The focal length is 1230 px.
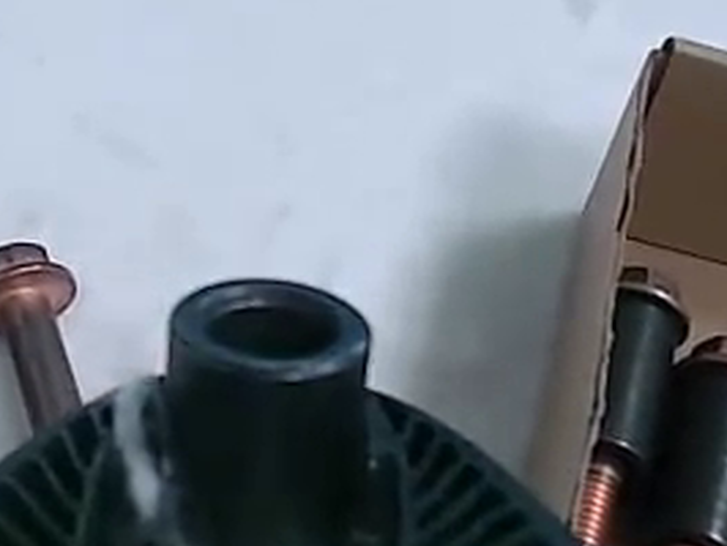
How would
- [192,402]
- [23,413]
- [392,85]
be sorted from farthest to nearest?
[392,85], [23,413], [192,402]

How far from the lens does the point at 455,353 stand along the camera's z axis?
235 mm

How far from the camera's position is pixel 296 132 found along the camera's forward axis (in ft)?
0.874

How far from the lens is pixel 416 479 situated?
115mm

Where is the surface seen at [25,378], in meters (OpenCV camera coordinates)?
(-0.057, 0.018, 0.208)

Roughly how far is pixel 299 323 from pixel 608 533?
106 millimetres

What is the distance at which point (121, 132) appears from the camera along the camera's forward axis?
0.842 feet

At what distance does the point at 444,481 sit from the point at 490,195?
0.512 feet

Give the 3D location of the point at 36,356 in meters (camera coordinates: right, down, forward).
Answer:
(-0.056, 0.014, 0.209)

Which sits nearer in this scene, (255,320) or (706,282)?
(255,320)

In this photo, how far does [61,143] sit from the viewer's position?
0.827 ft

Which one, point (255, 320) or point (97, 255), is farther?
point (97, 255)

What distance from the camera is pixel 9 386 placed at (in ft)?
0.700

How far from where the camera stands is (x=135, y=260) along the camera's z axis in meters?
0.235

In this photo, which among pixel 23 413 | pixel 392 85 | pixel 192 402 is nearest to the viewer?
pixel 192 402

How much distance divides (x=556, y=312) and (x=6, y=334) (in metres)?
0.106

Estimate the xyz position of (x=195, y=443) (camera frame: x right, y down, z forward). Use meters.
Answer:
(-0.016, 0.016, 0.116)

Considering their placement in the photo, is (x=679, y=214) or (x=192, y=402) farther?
(x=679, y=214)

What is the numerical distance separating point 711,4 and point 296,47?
113 mm

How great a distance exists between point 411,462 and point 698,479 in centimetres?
10.6

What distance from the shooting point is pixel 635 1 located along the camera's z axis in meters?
0.318

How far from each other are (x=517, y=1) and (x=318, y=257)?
10.4cm

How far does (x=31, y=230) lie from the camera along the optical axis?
235 mm
